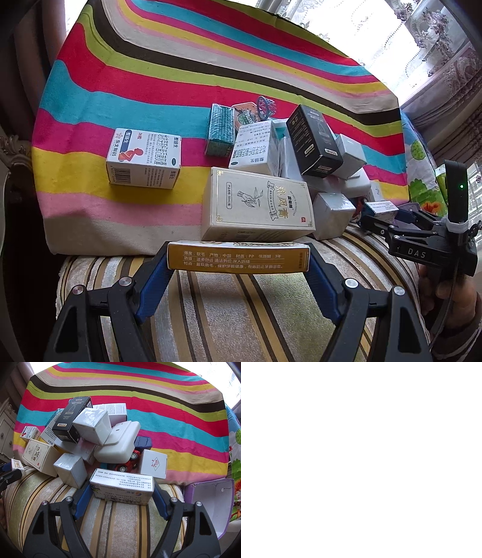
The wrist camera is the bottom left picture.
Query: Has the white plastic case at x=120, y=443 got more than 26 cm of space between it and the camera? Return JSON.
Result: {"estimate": false}
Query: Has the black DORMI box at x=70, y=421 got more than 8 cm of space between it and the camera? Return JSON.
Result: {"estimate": true}
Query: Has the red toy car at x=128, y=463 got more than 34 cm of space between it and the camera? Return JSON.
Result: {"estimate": false}
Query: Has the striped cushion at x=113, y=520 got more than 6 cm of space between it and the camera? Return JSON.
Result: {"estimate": true}
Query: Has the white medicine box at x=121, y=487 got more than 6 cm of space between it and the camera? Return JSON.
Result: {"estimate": true}
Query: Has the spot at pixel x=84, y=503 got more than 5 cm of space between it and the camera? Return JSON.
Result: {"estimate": true}
